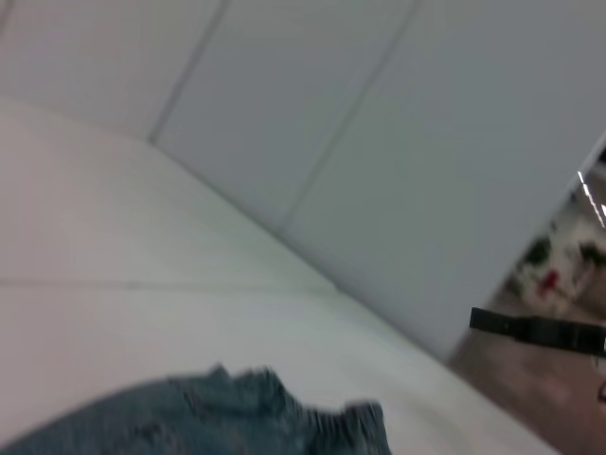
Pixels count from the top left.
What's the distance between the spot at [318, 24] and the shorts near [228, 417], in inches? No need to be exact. approx. 34 inches
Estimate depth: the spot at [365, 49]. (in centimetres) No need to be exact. approx. 103 centimetres
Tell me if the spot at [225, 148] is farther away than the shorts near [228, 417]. yes
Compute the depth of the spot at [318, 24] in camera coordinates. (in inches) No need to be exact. approx. 43 inches
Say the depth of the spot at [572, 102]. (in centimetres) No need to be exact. approx. 86 centimetres
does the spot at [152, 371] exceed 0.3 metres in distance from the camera yes
